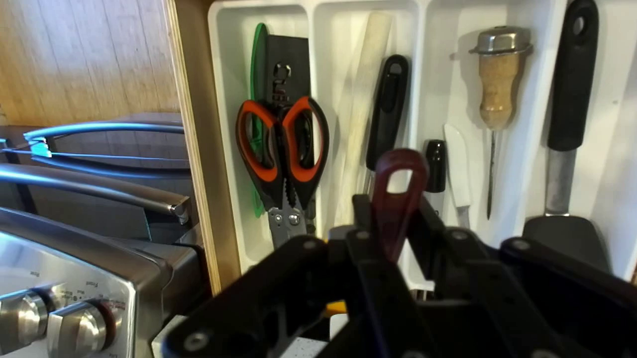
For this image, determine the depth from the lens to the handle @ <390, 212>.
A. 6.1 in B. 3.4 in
A.
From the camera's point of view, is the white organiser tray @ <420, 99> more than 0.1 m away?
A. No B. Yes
B.
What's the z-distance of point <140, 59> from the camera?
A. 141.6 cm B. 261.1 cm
A.
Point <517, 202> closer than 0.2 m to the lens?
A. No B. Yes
A.
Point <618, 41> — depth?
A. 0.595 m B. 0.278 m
B.
